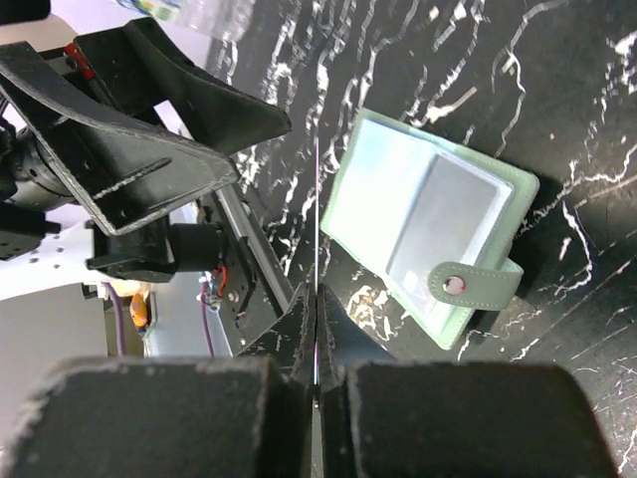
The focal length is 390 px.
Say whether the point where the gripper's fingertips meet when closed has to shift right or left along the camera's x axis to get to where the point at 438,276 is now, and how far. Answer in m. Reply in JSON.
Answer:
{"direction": "right", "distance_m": 0.057}

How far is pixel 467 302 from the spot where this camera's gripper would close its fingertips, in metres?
0.081

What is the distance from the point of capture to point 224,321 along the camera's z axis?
0.519m

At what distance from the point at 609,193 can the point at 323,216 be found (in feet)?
0.672

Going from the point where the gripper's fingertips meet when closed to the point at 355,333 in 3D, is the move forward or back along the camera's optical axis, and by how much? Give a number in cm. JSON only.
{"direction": "back", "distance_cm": 5.4}

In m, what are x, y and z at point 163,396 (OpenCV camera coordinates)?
(-0.013, 0.013, 0.033)

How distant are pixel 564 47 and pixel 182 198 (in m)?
0.203

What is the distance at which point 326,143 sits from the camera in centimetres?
34.1

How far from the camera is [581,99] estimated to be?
17.8 cm

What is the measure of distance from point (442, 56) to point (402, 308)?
16.5 centimetres

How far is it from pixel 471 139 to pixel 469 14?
7.4 cm

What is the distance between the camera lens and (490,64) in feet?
0.706

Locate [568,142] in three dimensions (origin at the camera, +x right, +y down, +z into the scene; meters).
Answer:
(0.117, -0.047, 0.183)

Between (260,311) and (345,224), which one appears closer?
(345,224)

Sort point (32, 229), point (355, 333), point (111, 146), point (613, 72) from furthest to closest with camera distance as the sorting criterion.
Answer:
point (32, 229), point (111, 146), point (613, 72), point (355, 333)

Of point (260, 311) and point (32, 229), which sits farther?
point (260, 311)

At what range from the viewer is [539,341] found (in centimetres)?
19.3

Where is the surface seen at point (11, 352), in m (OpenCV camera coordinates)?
(-1.535, 0.537, 1.902)

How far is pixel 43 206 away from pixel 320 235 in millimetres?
217

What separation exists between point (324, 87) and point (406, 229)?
166 millimetres

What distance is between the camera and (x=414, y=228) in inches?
9.67

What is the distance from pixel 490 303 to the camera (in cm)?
18.9

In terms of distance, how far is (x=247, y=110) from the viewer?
0.816 ft

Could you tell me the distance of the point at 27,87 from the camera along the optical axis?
17.5 centimetres

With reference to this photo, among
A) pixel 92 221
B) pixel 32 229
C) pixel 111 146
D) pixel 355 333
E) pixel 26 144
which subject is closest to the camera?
pixel 355 333

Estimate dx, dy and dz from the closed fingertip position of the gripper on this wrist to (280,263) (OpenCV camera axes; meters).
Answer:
(-0.042, 0.002, 0.258)

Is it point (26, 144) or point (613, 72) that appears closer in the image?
point (613, 72)
